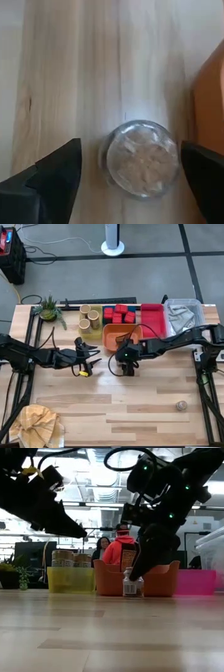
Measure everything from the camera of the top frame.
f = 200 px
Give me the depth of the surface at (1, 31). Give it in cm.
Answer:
15.0
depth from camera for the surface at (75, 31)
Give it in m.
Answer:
0.156
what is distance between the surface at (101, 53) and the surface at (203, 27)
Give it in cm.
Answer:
9.1
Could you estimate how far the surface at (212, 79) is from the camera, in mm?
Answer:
133
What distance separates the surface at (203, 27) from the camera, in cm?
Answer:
16.9
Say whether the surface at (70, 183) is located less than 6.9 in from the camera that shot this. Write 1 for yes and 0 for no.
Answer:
1
